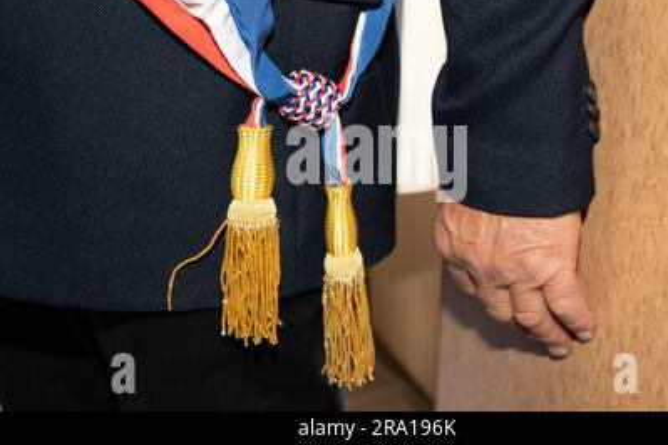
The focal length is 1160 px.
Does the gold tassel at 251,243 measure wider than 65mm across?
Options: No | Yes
No
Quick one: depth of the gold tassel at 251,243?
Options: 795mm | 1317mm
795mm
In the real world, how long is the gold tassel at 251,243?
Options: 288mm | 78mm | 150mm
150mm
